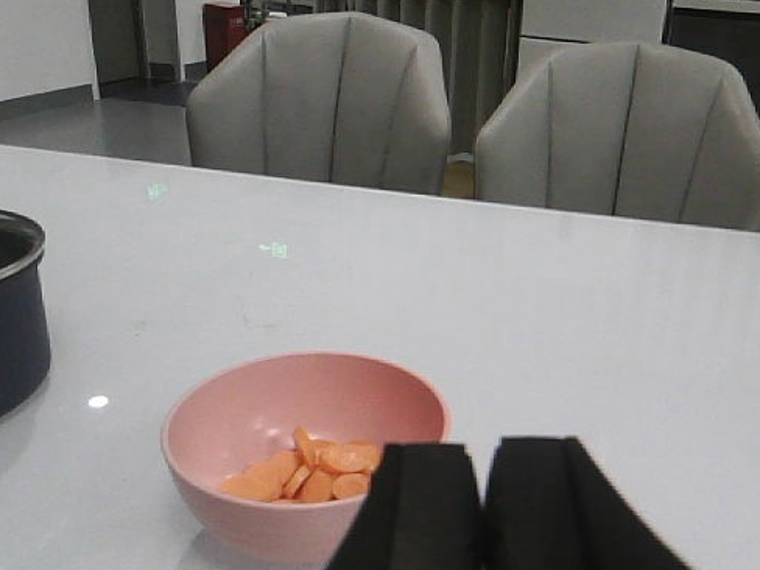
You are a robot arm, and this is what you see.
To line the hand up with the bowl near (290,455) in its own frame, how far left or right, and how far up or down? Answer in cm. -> left: 9.8 centimeters, then down: 15.8 centimeters
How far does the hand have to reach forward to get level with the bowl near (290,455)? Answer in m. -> 0.257 meters
